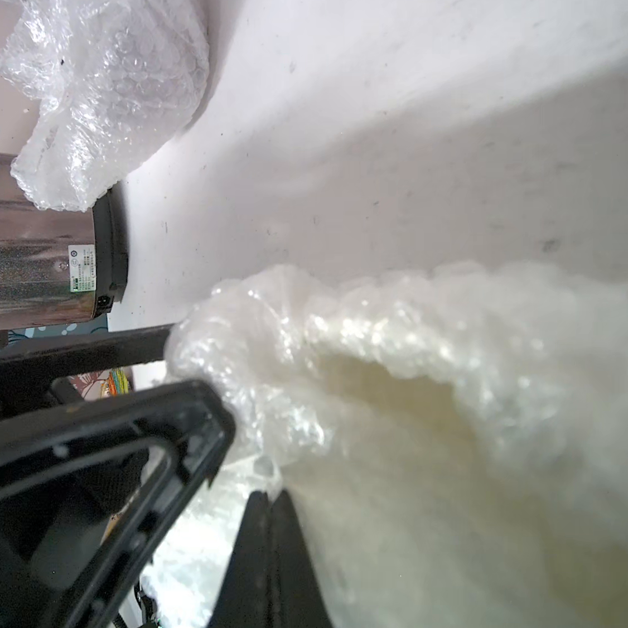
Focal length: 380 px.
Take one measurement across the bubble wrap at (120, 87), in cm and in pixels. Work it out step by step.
Actual size ≈ 12.0 cm
Edge pixels: (19, 87), (204, 87)
Size in pixels = 204 - 19 = 185 px
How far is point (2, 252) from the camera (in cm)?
37.4
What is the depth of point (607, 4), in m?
0.083
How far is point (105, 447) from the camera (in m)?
0.082
